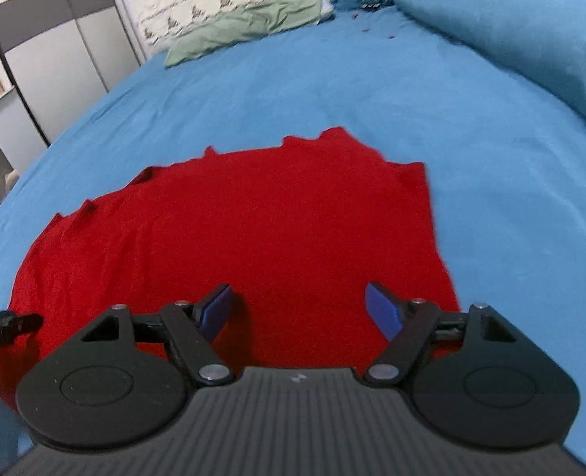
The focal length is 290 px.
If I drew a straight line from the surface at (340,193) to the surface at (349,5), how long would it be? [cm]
Approx. 105cm
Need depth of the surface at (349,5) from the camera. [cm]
Approx. 80cm
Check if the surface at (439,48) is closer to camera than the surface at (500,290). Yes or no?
No
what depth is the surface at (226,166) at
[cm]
Approx. 23cm
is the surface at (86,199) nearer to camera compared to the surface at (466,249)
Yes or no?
No
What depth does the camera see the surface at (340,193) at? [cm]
Approx. 18cm
